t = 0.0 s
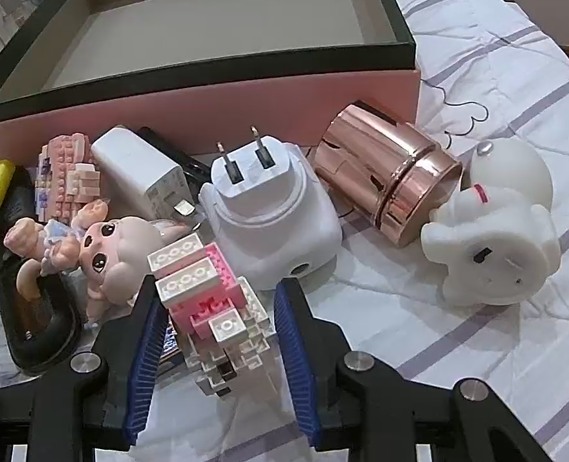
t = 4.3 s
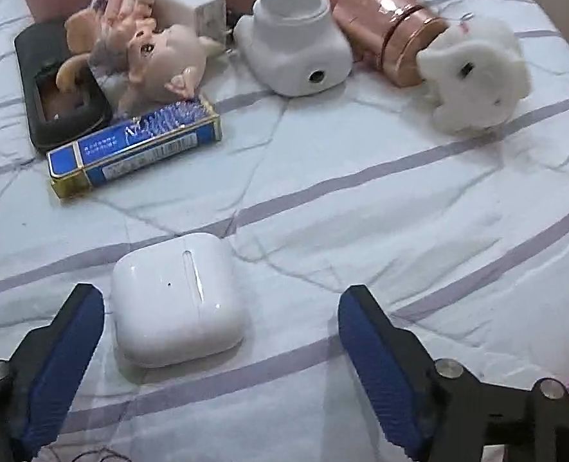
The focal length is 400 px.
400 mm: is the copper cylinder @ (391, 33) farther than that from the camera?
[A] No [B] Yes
A
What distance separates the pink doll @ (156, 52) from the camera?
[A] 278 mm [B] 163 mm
B
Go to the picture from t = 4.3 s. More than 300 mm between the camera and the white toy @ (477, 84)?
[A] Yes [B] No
B
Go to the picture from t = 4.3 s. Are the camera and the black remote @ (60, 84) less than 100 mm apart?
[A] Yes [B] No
B
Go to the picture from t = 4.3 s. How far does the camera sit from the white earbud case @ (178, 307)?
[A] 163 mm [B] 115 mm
B
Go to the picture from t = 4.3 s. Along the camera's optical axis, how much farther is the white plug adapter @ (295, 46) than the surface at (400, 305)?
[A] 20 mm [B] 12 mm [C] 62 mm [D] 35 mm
D
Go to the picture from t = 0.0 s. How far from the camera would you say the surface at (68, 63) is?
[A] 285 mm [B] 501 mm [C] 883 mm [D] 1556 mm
A
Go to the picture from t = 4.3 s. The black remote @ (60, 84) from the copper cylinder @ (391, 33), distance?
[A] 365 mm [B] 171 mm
B
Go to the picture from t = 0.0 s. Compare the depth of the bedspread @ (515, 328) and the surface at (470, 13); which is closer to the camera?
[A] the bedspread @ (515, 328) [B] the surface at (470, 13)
A
